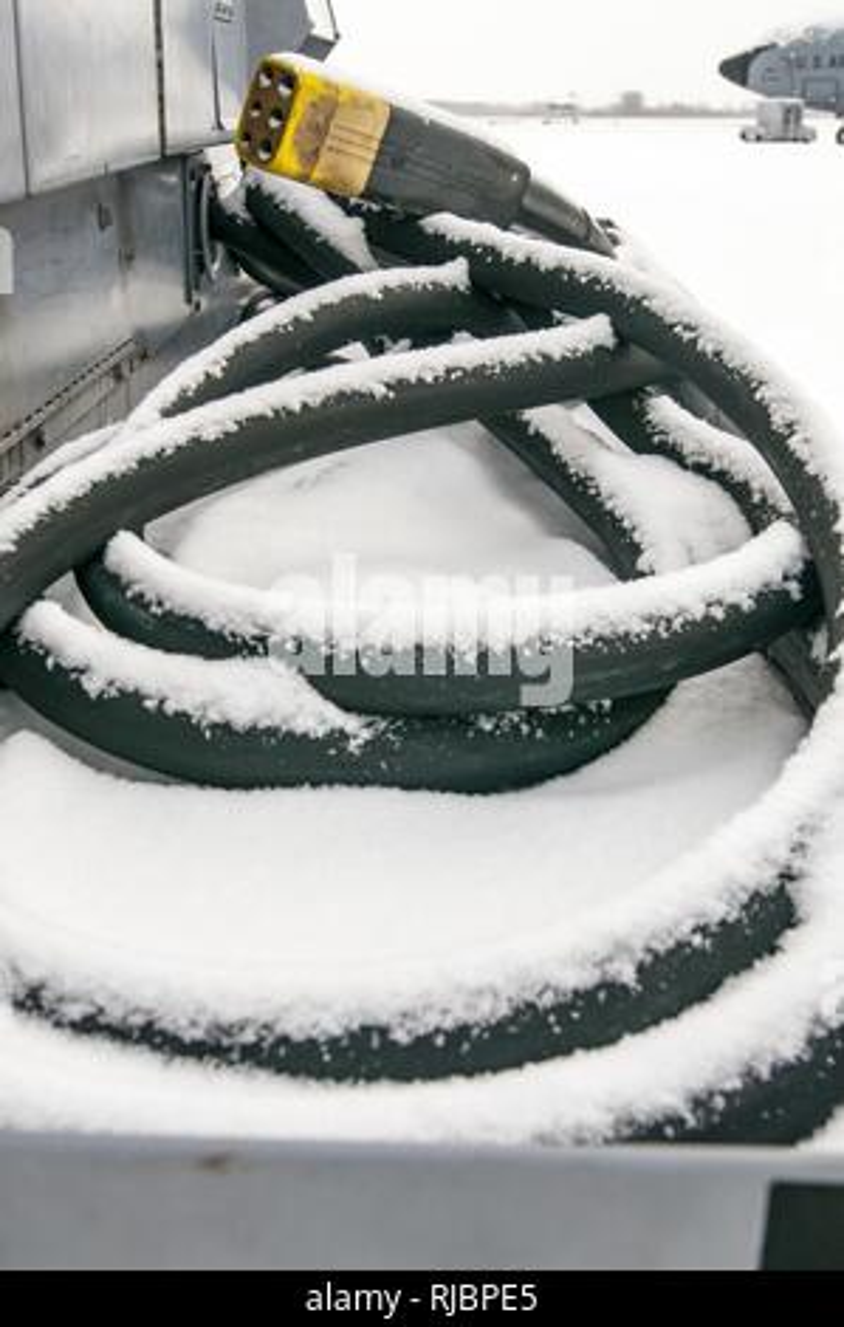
Input: Range to the yellow and black connector? No need to be exact.
Output: ~1.4 m
